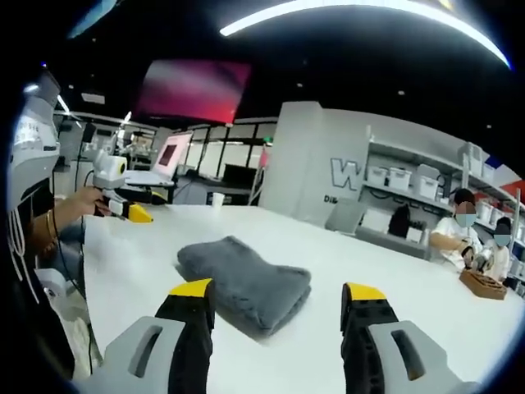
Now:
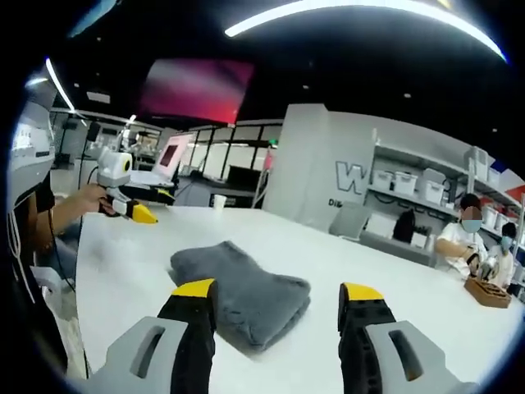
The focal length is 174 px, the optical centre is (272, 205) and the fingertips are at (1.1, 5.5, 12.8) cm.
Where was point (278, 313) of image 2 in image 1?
[283, 300]
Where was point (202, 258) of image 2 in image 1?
[207, 253]
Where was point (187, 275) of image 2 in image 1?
[195, 268]
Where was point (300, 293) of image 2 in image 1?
[302, 281]
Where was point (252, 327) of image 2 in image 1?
[260, 312]
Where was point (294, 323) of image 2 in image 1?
[297, 309]
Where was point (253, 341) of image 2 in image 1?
[262, 325]
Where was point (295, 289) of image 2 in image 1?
[296, 278]
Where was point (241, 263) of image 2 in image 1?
[244, 255]
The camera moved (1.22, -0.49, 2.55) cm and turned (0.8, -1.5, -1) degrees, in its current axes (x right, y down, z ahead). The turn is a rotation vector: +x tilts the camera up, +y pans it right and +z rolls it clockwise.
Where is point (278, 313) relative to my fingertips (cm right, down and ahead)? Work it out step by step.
In image 1: (283, 300)
Lens distortion: too large to triangulate
Estimated depth ≈ 22.1 cm
Right of the camera ≈ 0.8 cm
Down from the camera ≈ 16.0 cm
Offset = (right, down, depth) − fingertips = (0.8, 16.0, 22.1) − (1.1, 5.5, 12.8) = (-0.3, 10.5, 9.3) cm
Between the fingers? no
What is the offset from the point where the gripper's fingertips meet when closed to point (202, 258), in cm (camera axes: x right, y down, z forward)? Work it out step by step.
In image 1: (207, 253)
Lens distortion: too large to triangulate
Estimated depth ≈ 32.0 cm
Right of the camera ≈ -14.3 cm
Down from the camera ≈ 10.8 cm
Offset = (right, down, depth) − fingertips = (-14.3, 10.8, 32.0) − (1.1, 5.5, 12.8) = (-15.4, 5.3, 19.2) cm
Between the fingers? no
